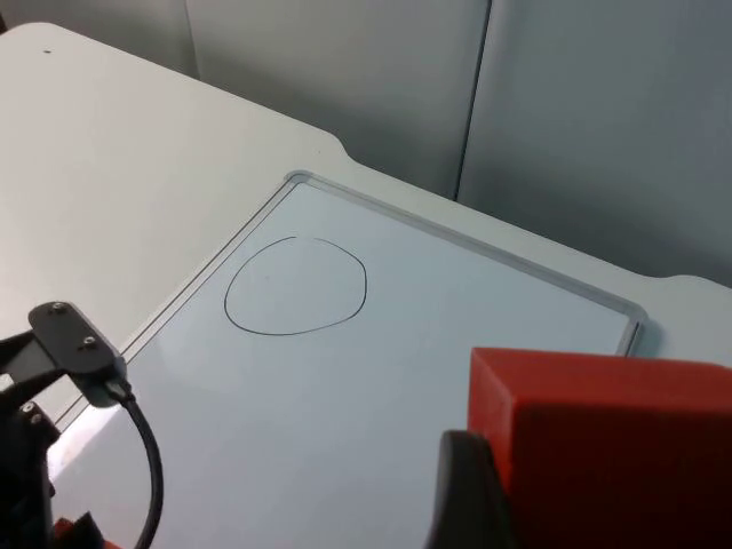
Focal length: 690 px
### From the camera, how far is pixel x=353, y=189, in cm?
roughly 75.0 cm

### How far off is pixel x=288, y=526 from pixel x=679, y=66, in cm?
roughly 49.4 cm

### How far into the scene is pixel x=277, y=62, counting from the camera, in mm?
roughly 854 mm

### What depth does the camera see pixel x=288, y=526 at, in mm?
roughly 510 mm

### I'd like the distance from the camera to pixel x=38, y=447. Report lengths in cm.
roughly 36.0 cm

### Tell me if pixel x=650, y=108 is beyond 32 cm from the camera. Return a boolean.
true

